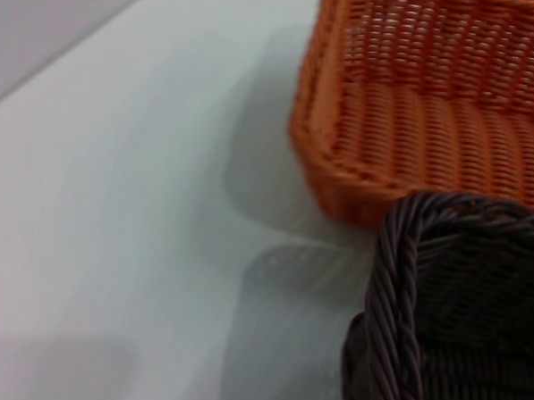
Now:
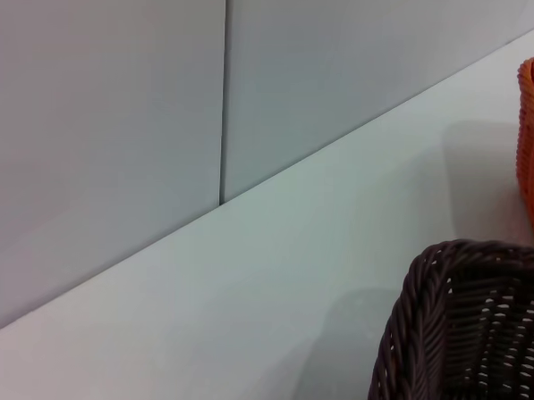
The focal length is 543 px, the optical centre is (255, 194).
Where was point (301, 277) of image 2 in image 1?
[87, 175]
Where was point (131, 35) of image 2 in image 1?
out of view
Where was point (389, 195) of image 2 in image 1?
[172, 72]
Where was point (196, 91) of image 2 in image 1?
out of view
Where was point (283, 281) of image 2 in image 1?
[68, 184]
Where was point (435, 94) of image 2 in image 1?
out of view
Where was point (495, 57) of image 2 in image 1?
out of view
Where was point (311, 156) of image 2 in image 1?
[86, 42]
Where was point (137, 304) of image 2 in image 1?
out of view
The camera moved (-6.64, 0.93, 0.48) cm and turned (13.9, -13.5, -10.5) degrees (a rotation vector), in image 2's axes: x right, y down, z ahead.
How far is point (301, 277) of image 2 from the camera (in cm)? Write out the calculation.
In image 1: (87, 175)
Lens distortion: small
Corrected for the turn = (87, 175) rotated by (-13.9, 13.5, 10.5) degrees = (212, 288)
Parallax in x = 212 - 301 = -89 px
Pixels from centre = 212 - 255 = -43 px
Depth = (focal length * move right - pixels from centre * move ahead) / parallax = (543 * (-6.64) - (-43) * 0.48) / (-89) = (-3605.52 - (-20.64)) / (-89) = -3584.88 / (-89) = 40.3 cm
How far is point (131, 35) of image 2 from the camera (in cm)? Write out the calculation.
In image 1: out of view, so can't triangulate
Estimated depth: about 29.4 cm
